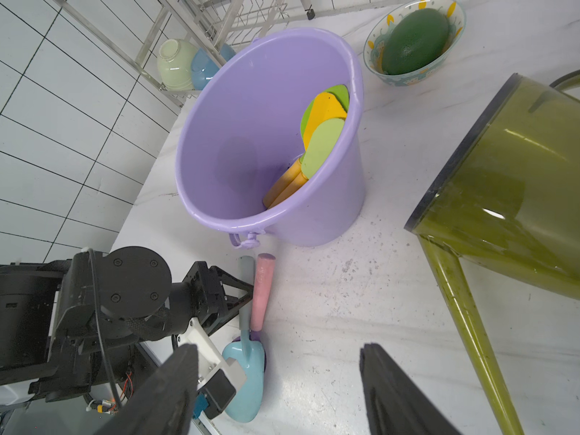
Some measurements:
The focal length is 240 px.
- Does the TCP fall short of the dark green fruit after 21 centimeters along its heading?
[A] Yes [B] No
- A
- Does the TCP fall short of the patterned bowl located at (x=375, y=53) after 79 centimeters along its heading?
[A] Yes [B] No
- B
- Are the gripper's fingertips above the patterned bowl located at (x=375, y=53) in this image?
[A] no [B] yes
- A
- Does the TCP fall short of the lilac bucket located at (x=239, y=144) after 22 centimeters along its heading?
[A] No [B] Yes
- B
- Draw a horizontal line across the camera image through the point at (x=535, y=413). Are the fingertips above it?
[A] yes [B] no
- A
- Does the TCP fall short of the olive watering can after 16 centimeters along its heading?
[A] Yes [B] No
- B
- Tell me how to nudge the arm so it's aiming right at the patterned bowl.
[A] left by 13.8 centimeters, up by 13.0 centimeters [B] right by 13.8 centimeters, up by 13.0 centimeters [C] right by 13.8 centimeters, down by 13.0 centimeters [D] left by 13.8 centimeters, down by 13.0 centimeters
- B
